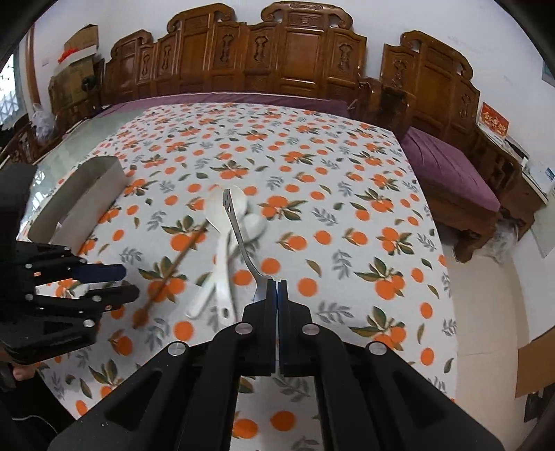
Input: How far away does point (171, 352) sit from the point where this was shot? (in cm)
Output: About 6.3 cm from the camera.
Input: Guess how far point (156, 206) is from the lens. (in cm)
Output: It's 27.9 cm away.
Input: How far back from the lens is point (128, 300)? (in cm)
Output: The depth is 15.4 cm.
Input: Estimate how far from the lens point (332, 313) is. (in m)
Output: Point (332, 313) sits about 0.198 m away.
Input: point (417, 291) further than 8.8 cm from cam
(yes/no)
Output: yes
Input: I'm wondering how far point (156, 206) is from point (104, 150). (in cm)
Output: approx 36.7 cm
